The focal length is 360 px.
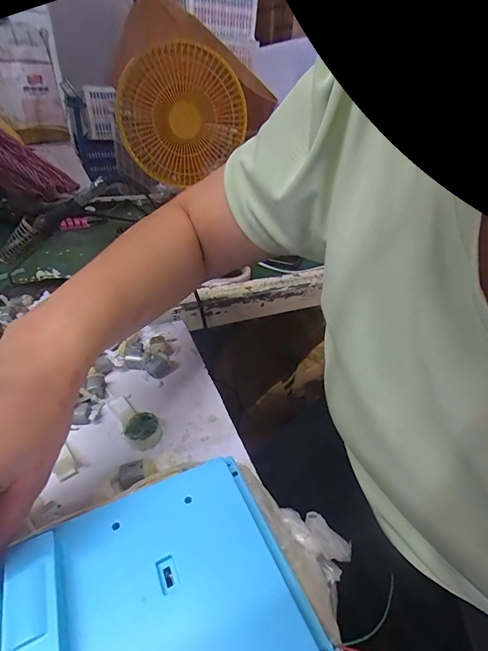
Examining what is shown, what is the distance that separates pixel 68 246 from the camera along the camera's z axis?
2.294ft

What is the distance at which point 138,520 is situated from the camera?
8.71 inches

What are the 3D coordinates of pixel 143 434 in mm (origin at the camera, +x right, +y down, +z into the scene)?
(-92, 100, 329)

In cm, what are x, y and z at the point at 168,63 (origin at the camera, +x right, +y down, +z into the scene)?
(-11.8, -40.7, 55.8)

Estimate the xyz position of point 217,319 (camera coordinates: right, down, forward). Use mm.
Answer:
(-40, -9, 548)

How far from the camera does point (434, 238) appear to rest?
0.651 ft

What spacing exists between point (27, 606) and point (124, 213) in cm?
85.9

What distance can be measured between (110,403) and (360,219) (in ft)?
0.978

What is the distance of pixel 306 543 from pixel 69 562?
149mm

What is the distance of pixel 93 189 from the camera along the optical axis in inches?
17.87

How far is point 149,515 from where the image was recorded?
0.733 feet

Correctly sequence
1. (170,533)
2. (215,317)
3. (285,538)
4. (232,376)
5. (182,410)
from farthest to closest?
(232,376), (215,317), (182,410), (285,538), (170,533)

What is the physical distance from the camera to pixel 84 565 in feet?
0.642

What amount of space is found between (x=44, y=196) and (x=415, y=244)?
2.927ft

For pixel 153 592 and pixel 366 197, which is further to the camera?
pixel 366 197

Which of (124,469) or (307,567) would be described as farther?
(124,469)

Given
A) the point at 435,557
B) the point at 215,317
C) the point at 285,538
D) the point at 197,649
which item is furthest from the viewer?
the point at 215,317

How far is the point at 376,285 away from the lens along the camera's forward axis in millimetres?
225

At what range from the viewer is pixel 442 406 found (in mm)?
199

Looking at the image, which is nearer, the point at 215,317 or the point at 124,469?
the point at 124,469

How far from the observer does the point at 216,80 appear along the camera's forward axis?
59.1 cm

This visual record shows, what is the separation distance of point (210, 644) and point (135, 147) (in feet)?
2.101

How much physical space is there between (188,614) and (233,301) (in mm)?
407
